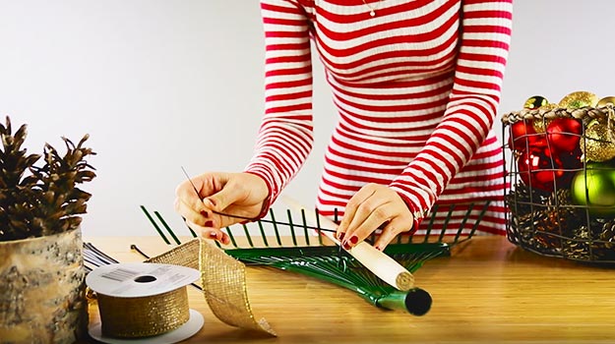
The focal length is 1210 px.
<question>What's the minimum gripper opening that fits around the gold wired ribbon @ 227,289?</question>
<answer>0.06 meters</answer>
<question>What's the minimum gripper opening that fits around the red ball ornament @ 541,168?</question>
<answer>0.09 meters</answer>
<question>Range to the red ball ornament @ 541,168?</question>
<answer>1.90 meters</answer>
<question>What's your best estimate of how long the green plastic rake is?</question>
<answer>0.52 meters</answer>
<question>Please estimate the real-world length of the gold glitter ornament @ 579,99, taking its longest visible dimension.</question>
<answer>0.06 meters</answer>
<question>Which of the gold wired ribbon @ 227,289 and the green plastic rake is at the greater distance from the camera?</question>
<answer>the green plastic rake</answer>
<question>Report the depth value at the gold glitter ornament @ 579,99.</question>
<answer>1.88 meters</answer>
